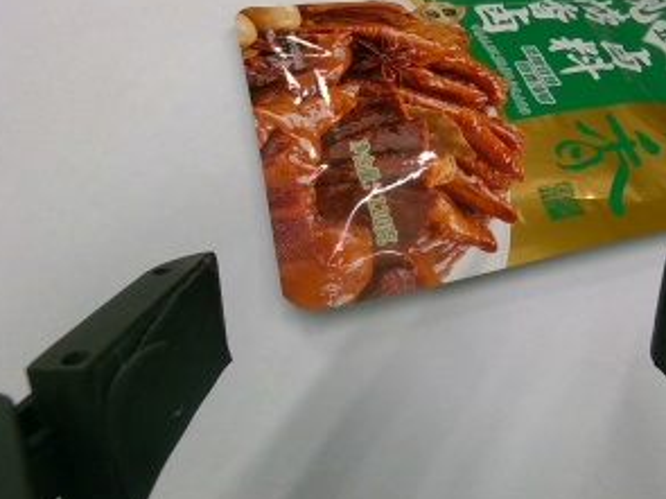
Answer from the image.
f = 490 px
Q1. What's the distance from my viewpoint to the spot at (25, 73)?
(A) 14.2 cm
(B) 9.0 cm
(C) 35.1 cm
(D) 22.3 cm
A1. D

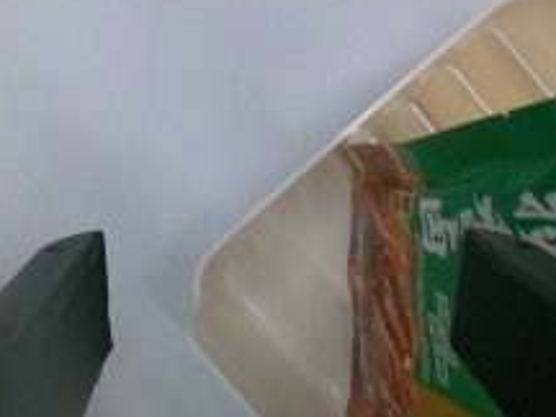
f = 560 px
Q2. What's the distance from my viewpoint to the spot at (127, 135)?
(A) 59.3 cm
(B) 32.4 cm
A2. B

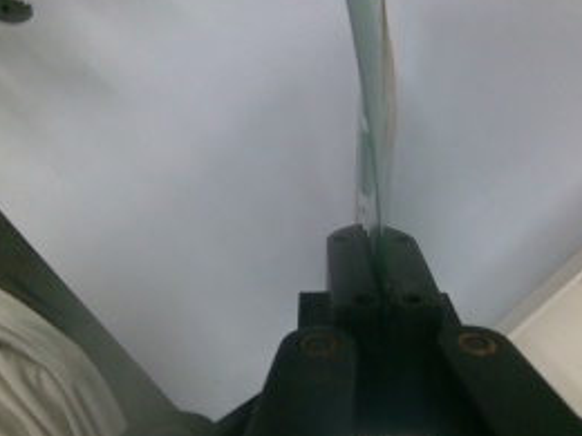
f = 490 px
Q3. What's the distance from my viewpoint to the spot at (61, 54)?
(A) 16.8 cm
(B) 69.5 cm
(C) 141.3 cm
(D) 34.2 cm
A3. D

